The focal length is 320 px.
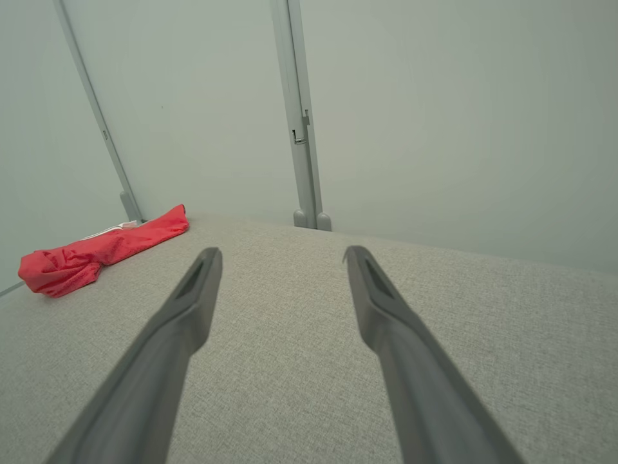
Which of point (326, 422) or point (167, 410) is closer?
point (167, 410)

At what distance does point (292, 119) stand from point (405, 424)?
72.2 centimetres

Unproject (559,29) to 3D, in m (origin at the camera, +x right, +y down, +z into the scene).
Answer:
(0.332, -0.270, 0.441)

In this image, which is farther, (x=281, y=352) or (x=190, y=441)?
(x=281, y=352)

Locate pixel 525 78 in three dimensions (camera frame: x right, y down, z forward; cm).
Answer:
(31.3, -22.3, 48.6)

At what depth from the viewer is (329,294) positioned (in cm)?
31.6

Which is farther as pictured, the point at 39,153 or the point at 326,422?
the point at 39,153

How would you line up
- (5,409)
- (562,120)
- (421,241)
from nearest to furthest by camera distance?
(5,409), (562,120), (421,241)

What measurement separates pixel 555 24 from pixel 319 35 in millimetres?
366

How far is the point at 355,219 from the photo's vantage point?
0.765 metres

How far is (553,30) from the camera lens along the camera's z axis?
1.460 feet

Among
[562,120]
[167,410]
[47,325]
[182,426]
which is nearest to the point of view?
[167,410]

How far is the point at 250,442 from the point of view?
0.198 metres

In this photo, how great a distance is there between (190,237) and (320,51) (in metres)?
0.441

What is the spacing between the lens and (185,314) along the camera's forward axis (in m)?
0.078

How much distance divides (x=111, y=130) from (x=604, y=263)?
1450mm

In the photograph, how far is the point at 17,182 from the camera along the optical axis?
87.6 centimetres

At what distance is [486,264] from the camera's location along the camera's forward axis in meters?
0.358

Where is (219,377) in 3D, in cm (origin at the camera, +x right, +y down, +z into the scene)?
(-6.9, 11.3, 24.0)

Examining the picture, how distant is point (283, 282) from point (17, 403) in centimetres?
27.1

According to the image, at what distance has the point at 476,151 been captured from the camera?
566 millimetres

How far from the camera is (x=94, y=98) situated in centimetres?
108.8

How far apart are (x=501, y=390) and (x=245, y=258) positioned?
285 millimetres
